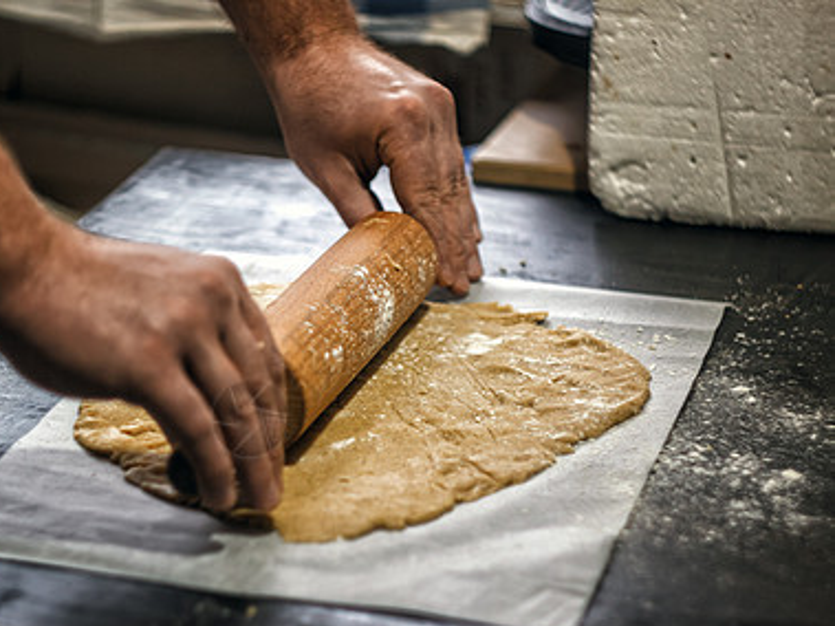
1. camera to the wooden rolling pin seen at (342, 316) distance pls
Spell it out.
ninety-four centimetres
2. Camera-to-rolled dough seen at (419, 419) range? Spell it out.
ninety-three centimetres
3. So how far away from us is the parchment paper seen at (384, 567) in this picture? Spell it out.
eighty-one centimetres
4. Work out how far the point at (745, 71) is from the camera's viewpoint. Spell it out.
one hundred seventeen centimetres
